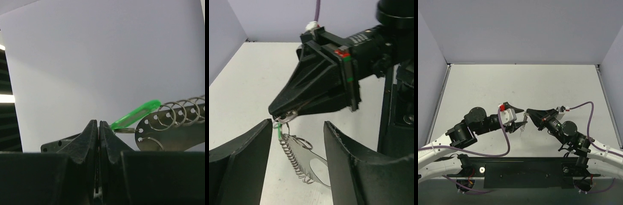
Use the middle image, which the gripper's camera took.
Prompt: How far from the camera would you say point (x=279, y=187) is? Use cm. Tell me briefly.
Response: Measured from the camera, point (x=279, y=187) is 42.0 cm away.

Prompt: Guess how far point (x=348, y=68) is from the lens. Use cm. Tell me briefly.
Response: The depth of point (x=348, y=68) is 16.6 cm.

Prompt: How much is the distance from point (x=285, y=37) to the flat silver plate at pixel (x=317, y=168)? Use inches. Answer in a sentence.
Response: The direct distance between point (x=285, y=37) and the flat silver plate at pixel (x=317, y=168) works out to 26.0 in.

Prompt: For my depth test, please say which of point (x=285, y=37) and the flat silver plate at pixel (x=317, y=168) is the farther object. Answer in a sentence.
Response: In terms of distance to the camera, between point (x=285, y=37) and the flat silver plate at pixel (x=317, y=168) the larger belongs to point (x=285, y=37).

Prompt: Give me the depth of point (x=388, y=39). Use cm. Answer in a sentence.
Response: The estimated depth of point (x=388, y=39) from the camera is 19.8 cm.

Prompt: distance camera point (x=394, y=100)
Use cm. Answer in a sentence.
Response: From the viewpoint of this photo, point (x=394, y=100) is 49.8 cm away.

